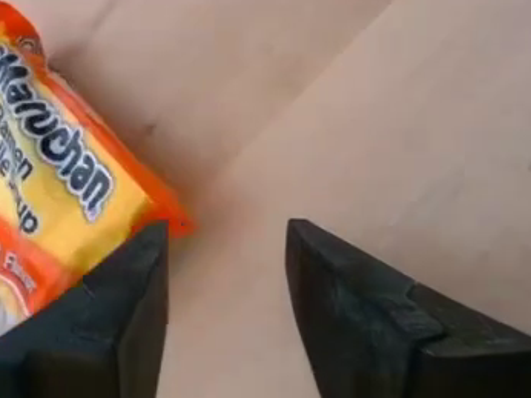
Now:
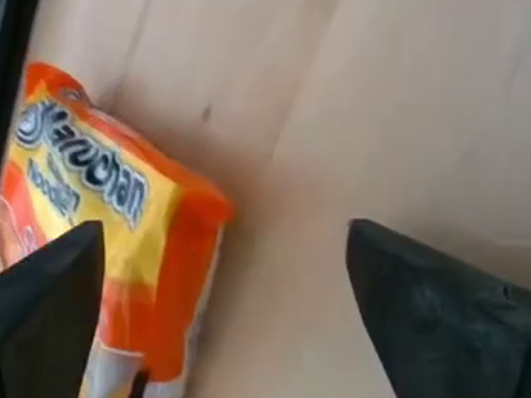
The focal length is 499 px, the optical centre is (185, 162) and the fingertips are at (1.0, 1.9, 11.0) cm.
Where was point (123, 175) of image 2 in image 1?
[84, 161]
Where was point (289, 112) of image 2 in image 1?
[242, 149]
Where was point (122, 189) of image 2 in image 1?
[80, 174]
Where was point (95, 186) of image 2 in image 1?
[50, 160]
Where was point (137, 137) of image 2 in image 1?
[103, 124]
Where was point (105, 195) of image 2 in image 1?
[58, 172]
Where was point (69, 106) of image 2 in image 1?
[29, 62]
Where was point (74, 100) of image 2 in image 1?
[31, 52]
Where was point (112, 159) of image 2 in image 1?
[73, 138]
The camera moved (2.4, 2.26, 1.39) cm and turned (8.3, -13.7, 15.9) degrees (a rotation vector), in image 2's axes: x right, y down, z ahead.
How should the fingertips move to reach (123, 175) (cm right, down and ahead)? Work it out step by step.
Same point in image 1: (84, 161)
Lens distortion: small
With the camera's turn undone = (84, 161) rotated by (-8.3, 13.7, -15.9) degrees = (216, 244)
Disparity in x = 216 - 123 = 93 px
Pixels from centre = 216 - 185 = 31 px
Depth = (focal length * move right - pixels from centre * move ahead) / disparity = (499 * 2.4 - 31 * 1.39) / 93 = (1197.6 - 43.09) / 93 = 1154.51 / 93 = 12.4 cm
Right of the camera = (x - centre x) * depth / focal length = (123 - 185) * 12.4 / 499 = -1.5 cm
Down from the camera = (y - centre y) * depth / focal length = (175 - 162) * 12.4 / 499 = 0.3 cm
Offset = (right, down, depth) - fingertips = (-1.5, 0.3, 12.4) - (1.0, 1.9, 11.0) = (-2.5, -1.6, 1.4) cm
Between the fingers? no
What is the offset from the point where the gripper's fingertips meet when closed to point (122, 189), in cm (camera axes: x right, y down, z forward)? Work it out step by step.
Same point in image 1: (80, 174)
Lens distortion: small
With the camera's turn undone = (80, 174) rotated by (-8.3, 13.7, -15.9) degrees = (216, 257)
Disparity in x = 216 - 122 = 94 px
Pixels from centre = 216 - 185 = 31 px
Depth = (focal length * move right - pixels from centre * move ahead) / disparity = (499 * 2.4 - 31 * 1.39) / 94 = (1197.6 - 43.09) / 94 = 1154.51 / 94 = 12.3 cm
Right of the camera = (x - centre x) * depth / focal length = (122 - 185) * 12.3 / 499 = -1.6 cm
Down from the camera = (y - centre y) * depth / focal length = (189 - 162) * 12.3 / 499 = 0.7 cm
Offset = (right, down, depth) - fingertips = (-1.6, 0.7, 12.3) - (1.0, 1.9, 11.0) = (-2.6, -1.2, 1.3) cm
Between the fingers? no
